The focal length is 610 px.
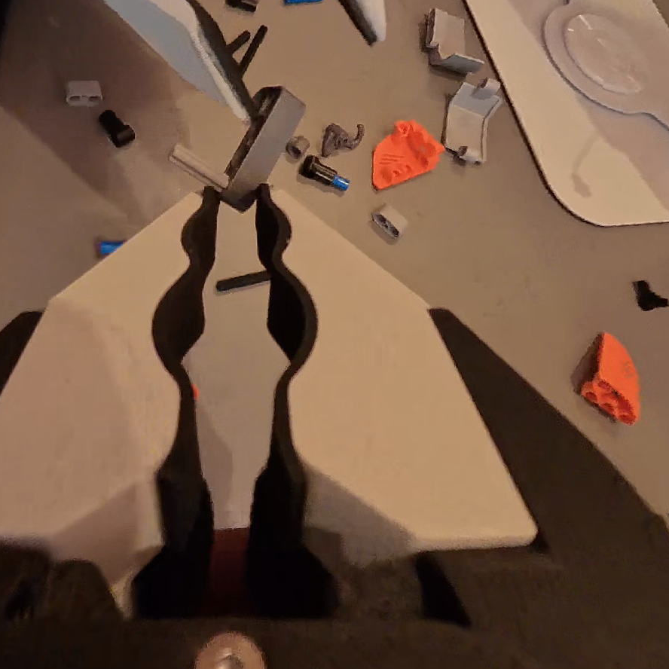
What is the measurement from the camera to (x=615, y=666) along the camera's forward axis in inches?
2.49

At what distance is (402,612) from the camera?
0.205 ft

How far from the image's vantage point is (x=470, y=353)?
0.303 ft

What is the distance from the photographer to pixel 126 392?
0.256 feet

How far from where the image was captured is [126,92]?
248mm

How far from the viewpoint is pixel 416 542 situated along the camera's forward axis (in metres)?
0.069

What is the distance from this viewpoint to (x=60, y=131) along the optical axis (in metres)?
0.230

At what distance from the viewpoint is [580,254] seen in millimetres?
334

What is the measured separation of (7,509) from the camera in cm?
6.4
